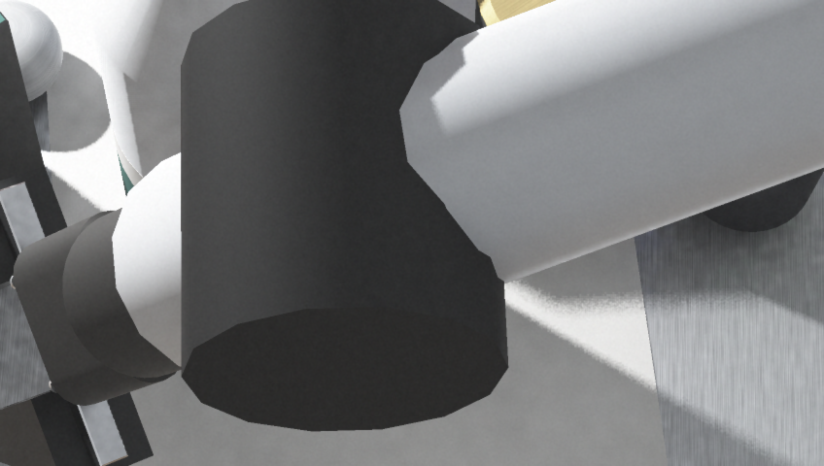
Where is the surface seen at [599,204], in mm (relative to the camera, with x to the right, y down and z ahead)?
(47, -7, 768)

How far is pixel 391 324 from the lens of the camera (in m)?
0.755

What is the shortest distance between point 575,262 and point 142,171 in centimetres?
22.9

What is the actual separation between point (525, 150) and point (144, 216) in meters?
0.123

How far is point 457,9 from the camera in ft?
4.141

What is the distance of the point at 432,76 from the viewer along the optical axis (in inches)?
30.56

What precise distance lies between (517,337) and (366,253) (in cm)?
45.2

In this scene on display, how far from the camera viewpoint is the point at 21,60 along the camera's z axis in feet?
3.969

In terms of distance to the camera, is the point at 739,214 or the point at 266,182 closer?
the point at 266,182

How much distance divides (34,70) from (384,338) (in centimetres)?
48.2

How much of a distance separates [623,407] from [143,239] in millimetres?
397

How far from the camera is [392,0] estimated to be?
2.575 feet

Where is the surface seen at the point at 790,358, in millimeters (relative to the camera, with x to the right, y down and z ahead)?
(149, 50, 1195)

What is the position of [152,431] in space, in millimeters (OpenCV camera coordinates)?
(-101, 78, 1182)

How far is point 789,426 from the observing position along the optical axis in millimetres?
1183

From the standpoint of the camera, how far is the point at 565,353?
1196 mm

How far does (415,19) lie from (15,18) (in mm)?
457

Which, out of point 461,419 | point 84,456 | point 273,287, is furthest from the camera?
point 461,419

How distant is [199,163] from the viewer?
2.573ft

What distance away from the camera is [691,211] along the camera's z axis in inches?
30.85

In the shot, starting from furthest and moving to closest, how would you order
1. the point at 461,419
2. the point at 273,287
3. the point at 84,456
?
the point at 461,419
the point at 84,456
the point at 273,287

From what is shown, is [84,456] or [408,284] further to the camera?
[84,456]
